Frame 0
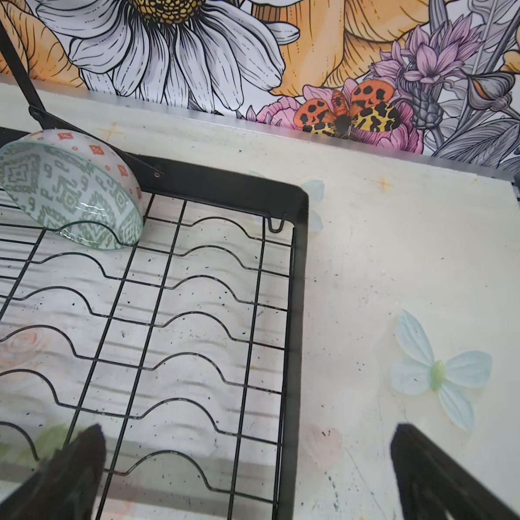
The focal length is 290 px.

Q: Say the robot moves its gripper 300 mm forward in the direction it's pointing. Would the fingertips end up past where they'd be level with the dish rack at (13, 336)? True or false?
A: true
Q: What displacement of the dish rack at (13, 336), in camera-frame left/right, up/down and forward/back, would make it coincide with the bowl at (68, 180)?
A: 32 mm to the right; 138 mm up; 27 mm forward
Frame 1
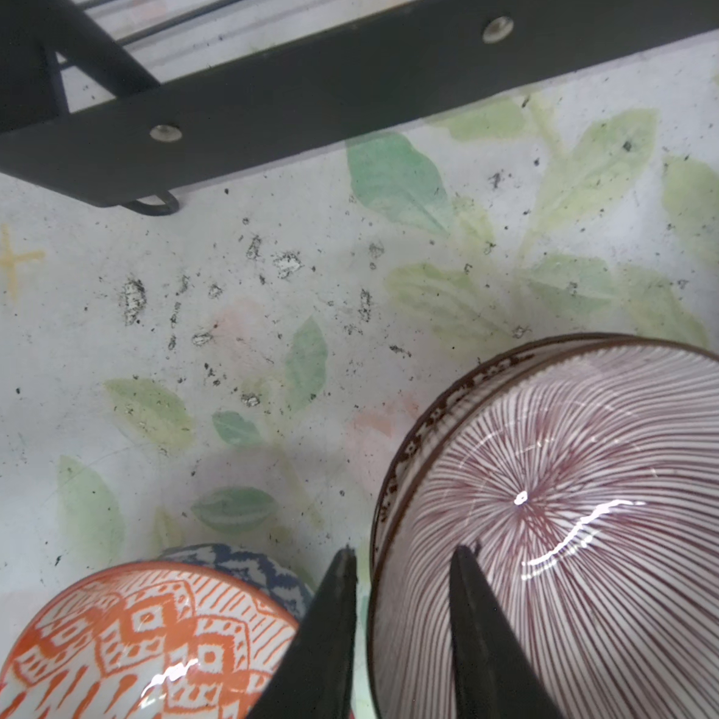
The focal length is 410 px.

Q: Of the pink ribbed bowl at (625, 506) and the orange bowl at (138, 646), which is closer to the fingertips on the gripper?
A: the pink ribbed bowl
